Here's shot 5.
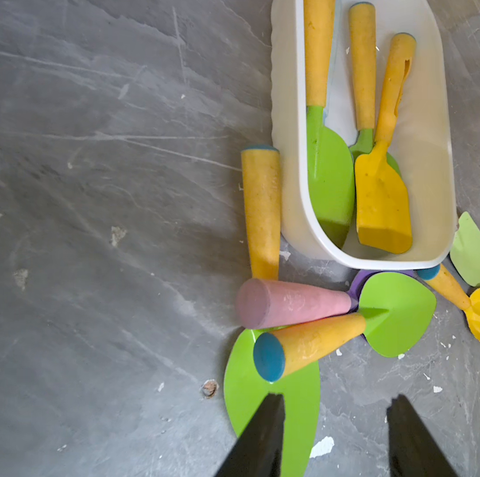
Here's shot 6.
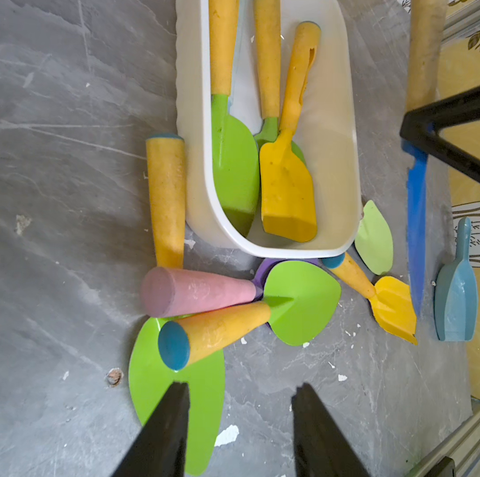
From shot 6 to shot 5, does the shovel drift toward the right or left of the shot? right
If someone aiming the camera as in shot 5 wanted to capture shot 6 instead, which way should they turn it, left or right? right
